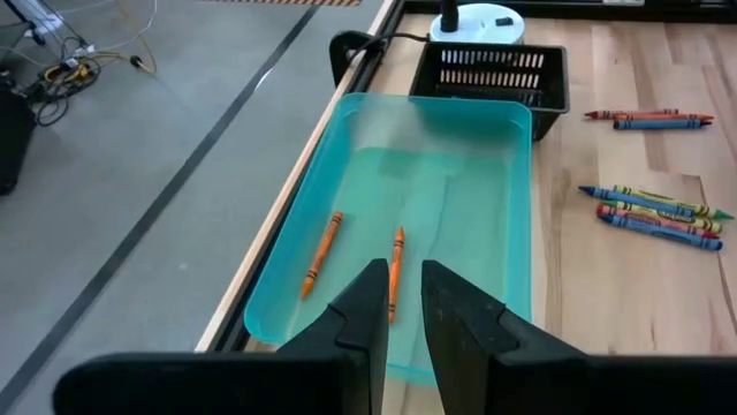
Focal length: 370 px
> The teal tray at (x=418, y=167): nearer than 40 cm to the end effector's fingertips? (Y/N)
Y.
> Depth reading at the green crayon at (x=703, y=211) in cm?
32.2 cm.
> Please estimate the fingertips' distance from the orange crayon at (x=336, y=219). (in cm)
25.5 cm.
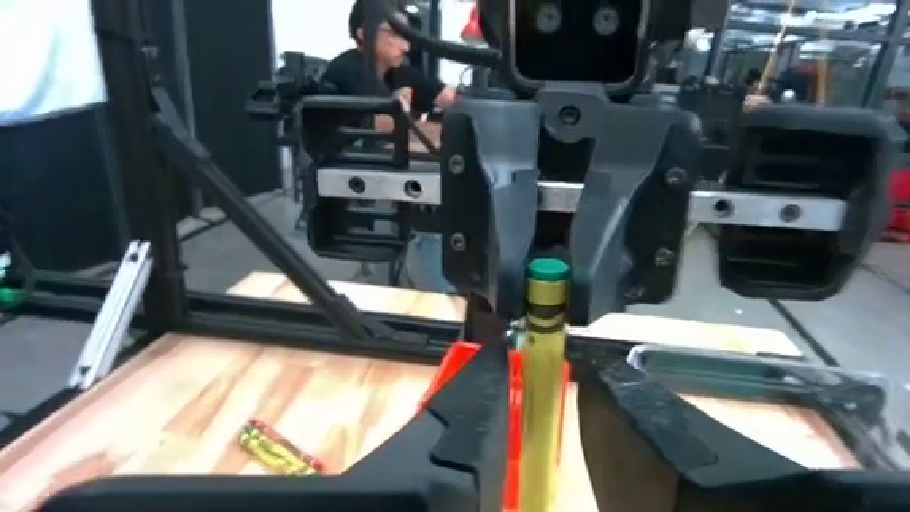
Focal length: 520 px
> The yellow-green crayon at (x=543, y=347): nearer than 2 cm to the end effector's fingertips? (Y/N)
Y.
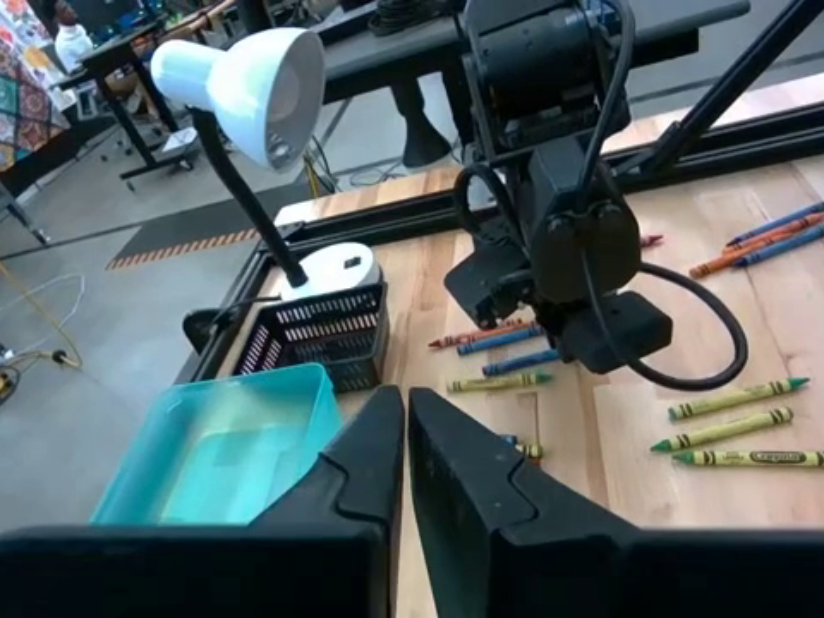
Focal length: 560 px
> The white lamp at (x=253, y=83): nearer than 60 cm to the end effector's fingertips? (Y/N)
Y.
